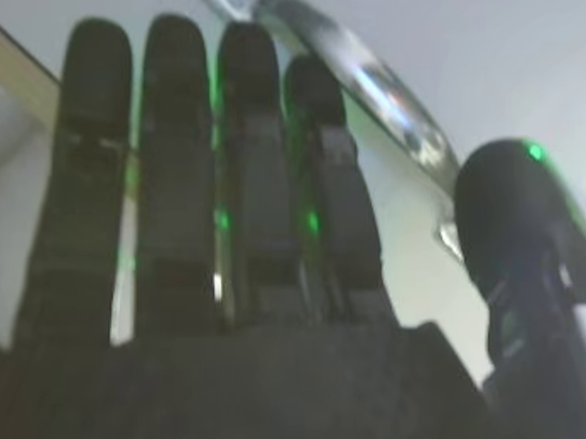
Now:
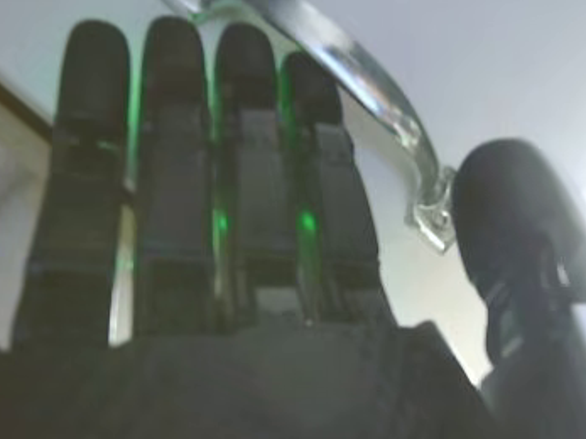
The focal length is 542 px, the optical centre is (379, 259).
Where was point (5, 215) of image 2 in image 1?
[26, 157]
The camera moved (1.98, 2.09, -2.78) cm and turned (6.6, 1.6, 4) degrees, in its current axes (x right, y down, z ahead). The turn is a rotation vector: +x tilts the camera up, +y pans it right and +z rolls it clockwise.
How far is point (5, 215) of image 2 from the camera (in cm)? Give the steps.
Same point in image 1: (26, 157)
Lens distortion: too large to triangulate
Depth ≈ 37.5 cm
